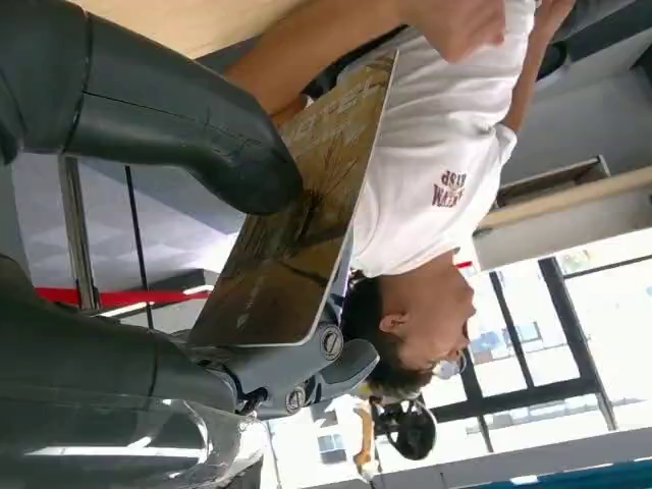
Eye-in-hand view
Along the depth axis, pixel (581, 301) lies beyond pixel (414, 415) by 3.5 m.
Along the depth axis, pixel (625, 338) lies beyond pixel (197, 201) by 1.8 m.
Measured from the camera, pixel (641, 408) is 5.0 m away.
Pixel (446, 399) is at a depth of 5.4 m.
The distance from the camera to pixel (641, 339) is 5.1 m.
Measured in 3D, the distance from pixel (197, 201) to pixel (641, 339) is 5.0 m.
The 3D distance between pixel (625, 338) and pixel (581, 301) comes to 0.6 m.
